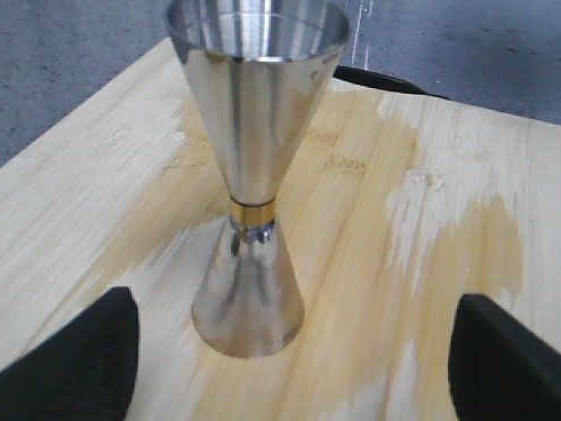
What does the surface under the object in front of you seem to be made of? It seems to be made of light-coloured wood.
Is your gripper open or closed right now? My gripper is open.
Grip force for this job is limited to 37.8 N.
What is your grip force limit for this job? The grip force limit is 37.8 N.
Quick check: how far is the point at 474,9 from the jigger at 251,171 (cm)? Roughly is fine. 44 centimetres.
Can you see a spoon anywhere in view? No, there is no spoon in view.
